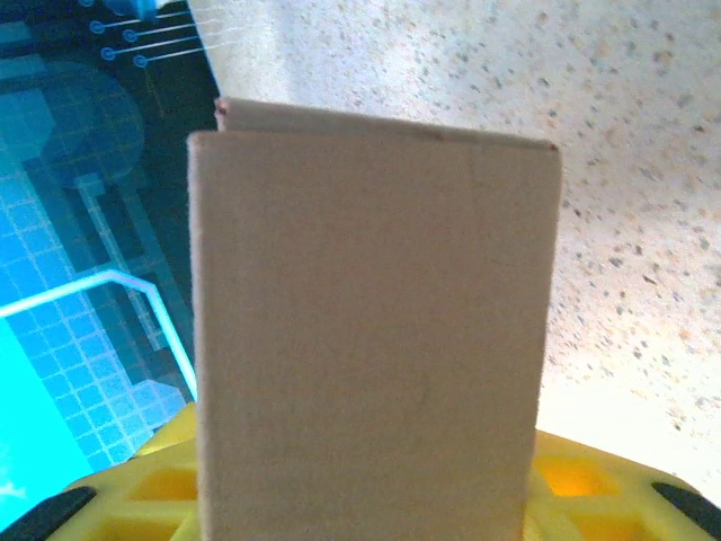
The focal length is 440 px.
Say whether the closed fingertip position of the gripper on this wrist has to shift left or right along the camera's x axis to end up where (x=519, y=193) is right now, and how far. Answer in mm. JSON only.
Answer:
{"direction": "right", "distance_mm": 17}

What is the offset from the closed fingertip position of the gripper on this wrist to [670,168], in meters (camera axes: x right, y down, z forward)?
(0.084, -0.064, 0.028)

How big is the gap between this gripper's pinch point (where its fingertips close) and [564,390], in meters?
0.138

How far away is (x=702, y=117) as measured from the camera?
0.110m

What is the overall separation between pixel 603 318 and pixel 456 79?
0.113 meters

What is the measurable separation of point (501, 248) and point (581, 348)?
5.87 inches

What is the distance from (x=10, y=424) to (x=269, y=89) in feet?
2.126

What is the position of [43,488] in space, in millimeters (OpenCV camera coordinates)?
(-505, 339, 692)

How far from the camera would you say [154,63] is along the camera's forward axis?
2.223ft

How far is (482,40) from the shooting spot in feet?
0.540

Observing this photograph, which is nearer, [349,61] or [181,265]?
[349,61]

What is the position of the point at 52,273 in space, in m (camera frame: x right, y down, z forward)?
(-0.470, -0.003, 0.662)

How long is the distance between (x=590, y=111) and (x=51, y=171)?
2.430 ft

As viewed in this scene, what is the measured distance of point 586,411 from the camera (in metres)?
0.189

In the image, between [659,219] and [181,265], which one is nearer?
[659,219]

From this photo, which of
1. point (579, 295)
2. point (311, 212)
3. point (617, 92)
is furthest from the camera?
point (579, 295)

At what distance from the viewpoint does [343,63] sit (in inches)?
10.72

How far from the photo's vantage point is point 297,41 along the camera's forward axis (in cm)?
32.3

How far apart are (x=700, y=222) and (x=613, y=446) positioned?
0.350 feet

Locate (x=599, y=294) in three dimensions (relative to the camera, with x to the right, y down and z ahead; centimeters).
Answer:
(8.7, 0.7, 15.9)

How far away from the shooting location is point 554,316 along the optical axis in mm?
185

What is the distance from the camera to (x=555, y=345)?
0.191 m

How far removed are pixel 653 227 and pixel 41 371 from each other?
2.663ft

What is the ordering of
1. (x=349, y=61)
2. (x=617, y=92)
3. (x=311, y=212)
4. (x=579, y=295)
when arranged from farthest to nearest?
(x=349, y=61) → (x=579, y=295) → (x=617, y=92) → (x=311, y=212)

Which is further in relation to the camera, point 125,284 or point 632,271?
point 125,284

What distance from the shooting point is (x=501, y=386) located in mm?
55

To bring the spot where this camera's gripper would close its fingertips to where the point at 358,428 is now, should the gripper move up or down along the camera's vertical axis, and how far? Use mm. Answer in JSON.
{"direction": "up", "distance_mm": 16}
